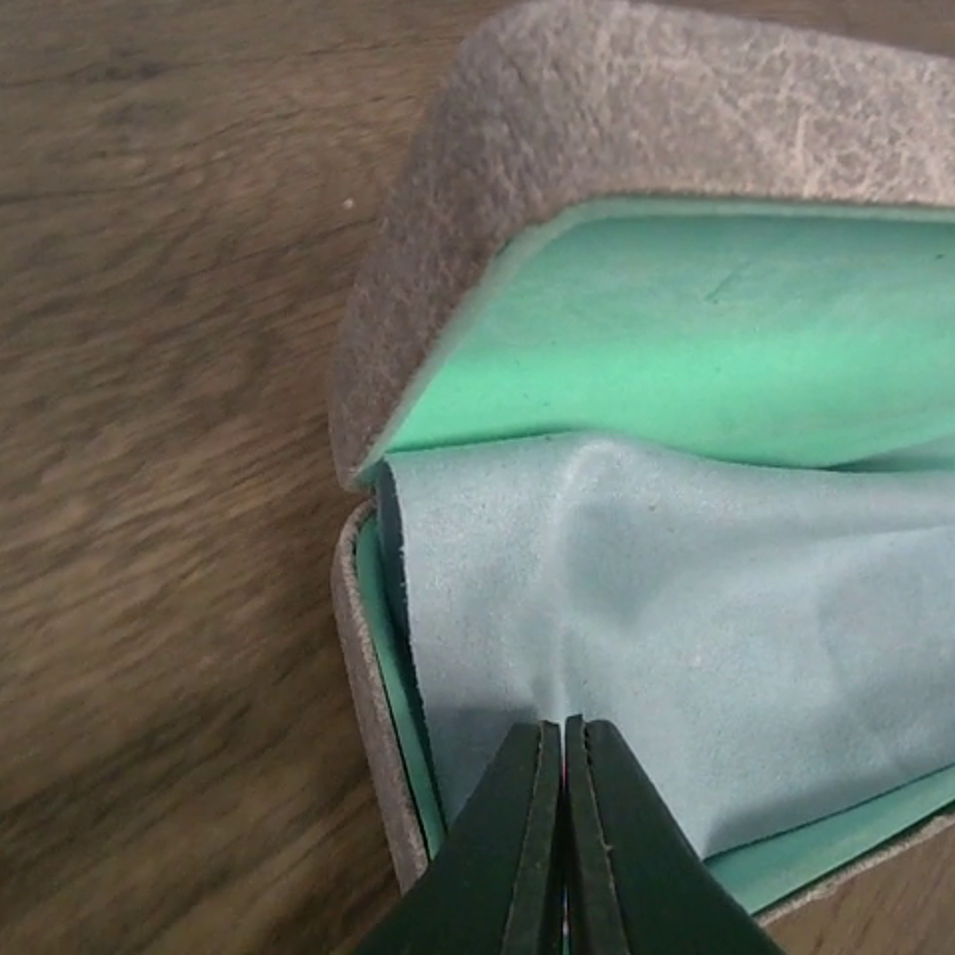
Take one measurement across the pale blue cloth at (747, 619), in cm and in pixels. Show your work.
Physical size ≈ 5.6 cm
Endpoints: (729, 465), (772, 832)
Size in pixels = √((772 - 729)² + (832 - 465)²) = 370 px
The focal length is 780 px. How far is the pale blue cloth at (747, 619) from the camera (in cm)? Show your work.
Depth = focal length · physical size / size in pixels = 780 · 5.6 / 370 = 11.8 cm
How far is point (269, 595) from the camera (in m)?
0.110
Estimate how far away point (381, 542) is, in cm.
9.8
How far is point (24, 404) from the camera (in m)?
0.108
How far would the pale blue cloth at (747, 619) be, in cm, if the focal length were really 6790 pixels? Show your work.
Depth = focal length · physical size / size in pixels = 6790 · 5.6 / 370 = 102.8 cm
